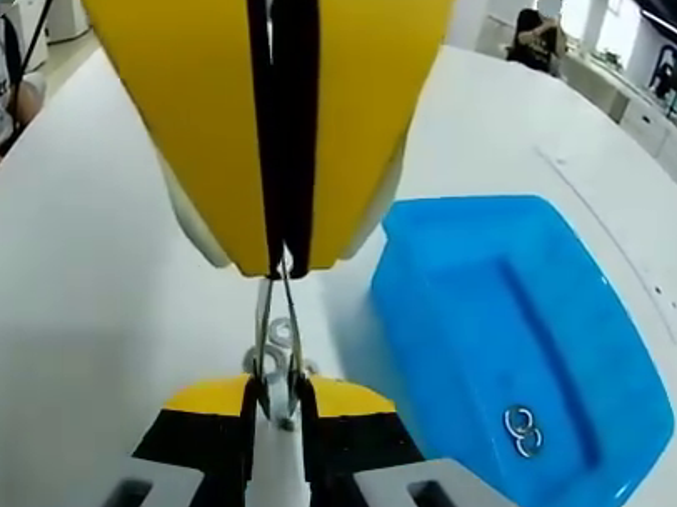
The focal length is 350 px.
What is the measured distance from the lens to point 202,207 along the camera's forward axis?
4.0 cm

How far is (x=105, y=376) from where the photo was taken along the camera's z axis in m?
0.124

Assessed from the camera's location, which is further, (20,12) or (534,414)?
(20,12)

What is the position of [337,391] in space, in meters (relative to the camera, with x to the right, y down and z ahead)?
(0.001, 0.040, 0.098)

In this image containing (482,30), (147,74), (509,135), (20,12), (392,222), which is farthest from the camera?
(482,30)

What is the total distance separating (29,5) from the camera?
5.098 feet

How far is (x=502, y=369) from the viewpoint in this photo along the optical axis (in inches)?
6.61

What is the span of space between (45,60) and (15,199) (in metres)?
3.679

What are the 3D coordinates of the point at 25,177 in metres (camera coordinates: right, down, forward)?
(-0.237, -0.053, 0.187)

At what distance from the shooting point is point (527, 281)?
0.206 m

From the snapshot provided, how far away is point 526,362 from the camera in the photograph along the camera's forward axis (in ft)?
0.566

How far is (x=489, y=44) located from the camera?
3060mm

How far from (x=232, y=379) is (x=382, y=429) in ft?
0.159

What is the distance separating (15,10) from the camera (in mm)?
1431

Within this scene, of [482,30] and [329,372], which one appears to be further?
[482,30]

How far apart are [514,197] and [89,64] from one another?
527 mm

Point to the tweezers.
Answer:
(294, 326)

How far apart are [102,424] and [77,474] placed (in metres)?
0.027
